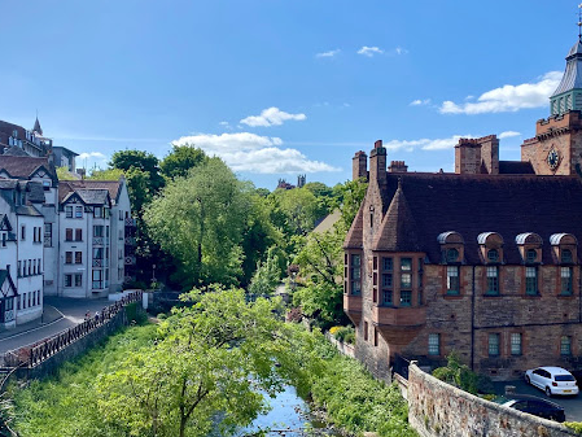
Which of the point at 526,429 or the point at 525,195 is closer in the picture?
the point at 526,429

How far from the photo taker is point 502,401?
25.8 metres

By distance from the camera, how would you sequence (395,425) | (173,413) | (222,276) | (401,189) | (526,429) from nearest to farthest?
(173,413) → (526,429) → (395,425) → (401,189) → (222,276)

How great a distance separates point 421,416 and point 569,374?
7.74 m

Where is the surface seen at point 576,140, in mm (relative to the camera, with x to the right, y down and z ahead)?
(16883, -4580, 37071)

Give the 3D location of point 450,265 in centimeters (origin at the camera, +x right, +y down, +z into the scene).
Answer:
(821, 243, 3170)

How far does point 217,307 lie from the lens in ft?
58.9

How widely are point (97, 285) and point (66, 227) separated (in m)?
6.50

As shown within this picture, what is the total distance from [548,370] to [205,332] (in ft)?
62.4

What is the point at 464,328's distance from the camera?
104ft

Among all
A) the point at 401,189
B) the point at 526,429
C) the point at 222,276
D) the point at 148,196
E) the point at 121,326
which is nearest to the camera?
the point at 526,429

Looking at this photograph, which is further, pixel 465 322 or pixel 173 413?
pixel 465 322

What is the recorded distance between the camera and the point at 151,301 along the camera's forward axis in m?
57.4

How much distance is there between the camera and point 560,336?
108 feet

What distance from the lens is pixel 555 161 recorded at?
38696 mm

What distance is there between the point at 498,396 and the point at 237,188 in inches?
1599

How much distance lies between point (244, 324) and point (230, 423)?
2.79m

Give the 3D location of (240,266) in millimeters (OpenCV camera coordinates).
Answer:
(-5646, 5359, 67083)

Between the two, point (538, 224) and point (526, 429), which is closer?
point (526, 429)

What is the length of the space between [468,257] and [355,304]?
23.3 feet

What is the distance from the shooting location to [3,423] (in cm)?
2221

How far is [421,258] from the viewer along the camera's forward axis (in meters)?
31.1

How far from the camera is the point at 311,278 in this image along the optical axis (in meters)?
43.8
